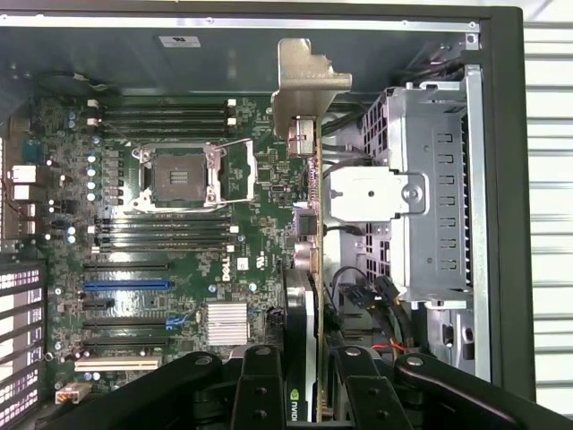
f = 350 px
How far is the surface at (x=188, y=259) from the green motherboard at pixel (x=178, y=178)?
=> 88 mm
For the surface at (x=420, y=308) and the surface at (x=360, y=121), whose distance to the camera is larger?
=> The surface at (x=360, y=121)
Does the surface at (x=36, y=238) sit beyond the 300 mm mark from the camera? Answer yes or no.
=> Yes
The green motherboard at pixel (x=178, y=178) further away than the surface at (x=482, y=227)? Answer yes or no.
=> Yes
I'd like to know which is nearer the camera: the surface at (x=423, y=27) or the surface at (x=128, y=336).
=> The surface at (x=423, y=27)
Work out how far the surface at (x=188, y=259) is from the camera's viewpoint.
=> 383 mm
